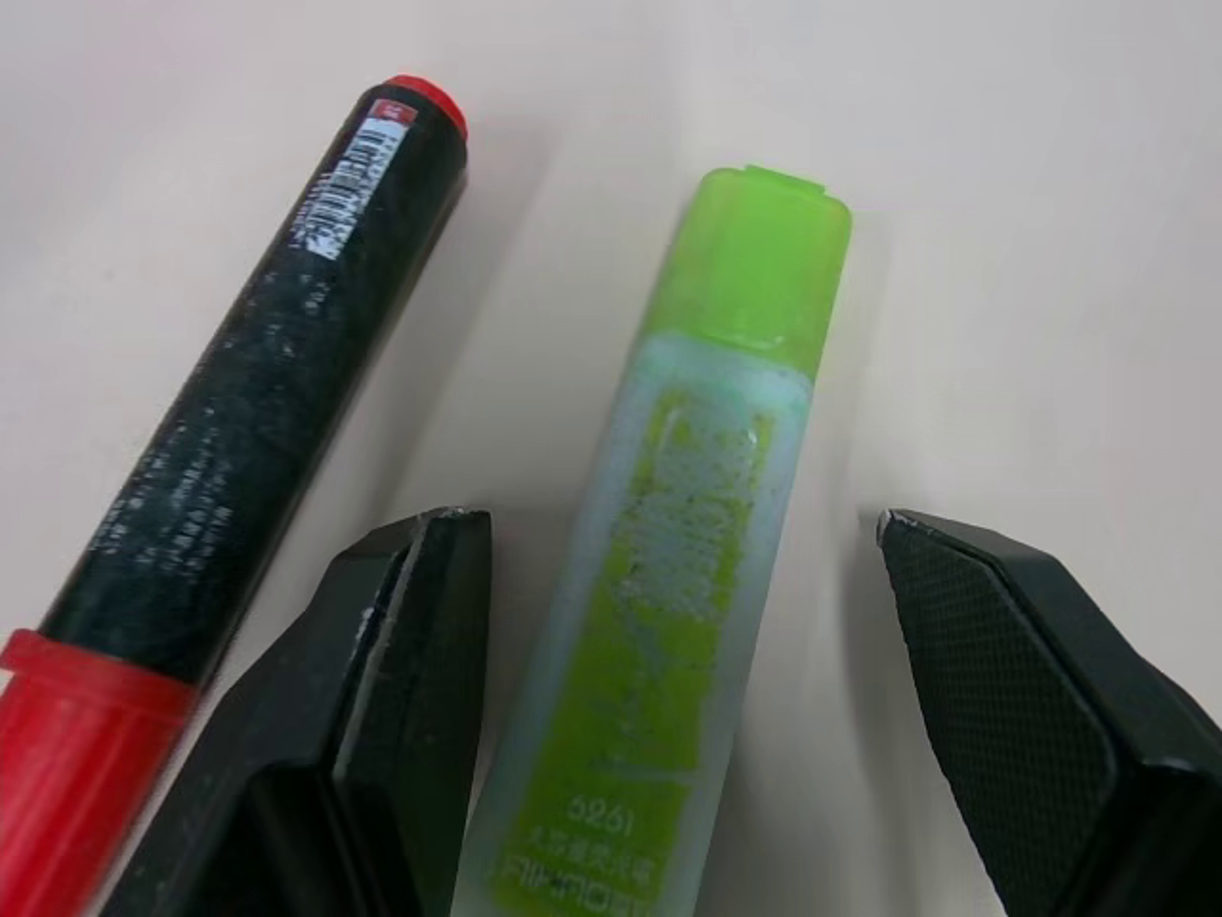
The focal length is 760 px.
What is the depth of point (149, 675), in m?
0.084
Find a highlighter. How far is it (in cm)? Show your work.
Pixel: (678, 574)
Endpoints: (573, 534), (768, 580)
Apparent span = √((768 - 573)² + (580 - 534)²) = 200 px
Real span ≈ 2.5 cm
Distance = focal length · real span / apparent span = 760 · 2.5 / 200 = 9.5 cm
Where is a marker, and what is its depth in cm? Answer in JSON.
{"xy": [230, 476], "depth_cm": 9.0}
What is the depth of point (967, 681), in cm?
7.7
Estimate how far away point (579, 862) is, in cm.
7.8
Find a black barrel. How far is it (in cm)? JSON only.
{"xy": [249, 432], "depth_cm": 9.2}
